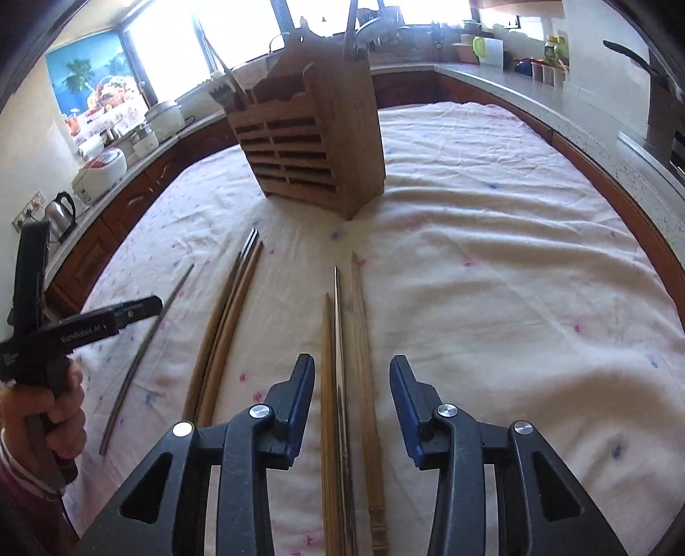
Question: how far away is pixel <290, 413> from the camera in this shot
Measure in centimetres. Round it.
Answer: 8

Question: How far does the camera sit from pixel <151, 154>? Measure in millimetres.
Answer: 1004

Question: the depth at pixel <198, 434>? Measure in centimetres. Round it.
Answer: 7

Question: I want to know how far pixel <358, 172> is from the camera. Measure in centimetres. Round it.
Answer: 21

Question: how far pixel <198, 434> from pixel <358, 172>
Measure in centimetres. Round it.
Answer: 22

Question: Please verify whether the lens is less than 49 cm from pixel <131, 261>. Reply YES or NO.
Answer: YES

